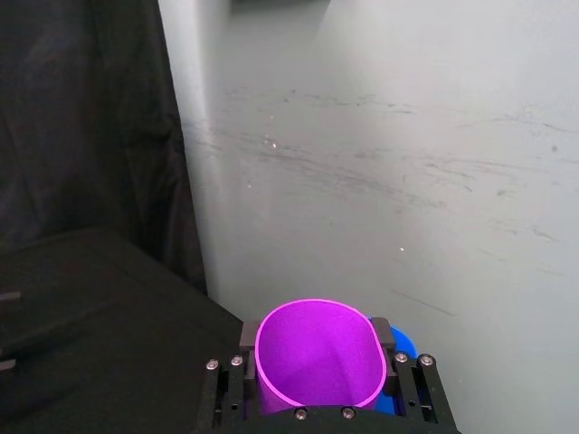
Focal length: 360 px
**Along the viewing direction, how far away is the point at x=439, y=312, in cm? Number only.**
62.9

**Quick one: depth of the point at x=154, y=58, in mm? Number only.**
788

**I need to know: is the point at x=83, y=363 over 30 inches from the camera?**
No.

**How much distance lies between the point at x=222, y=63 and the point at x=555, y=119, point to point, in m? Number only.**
0.670

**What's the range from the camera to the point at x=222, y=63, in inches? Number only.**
32.7

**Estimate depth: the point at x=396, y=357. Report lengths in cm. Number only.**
14.3

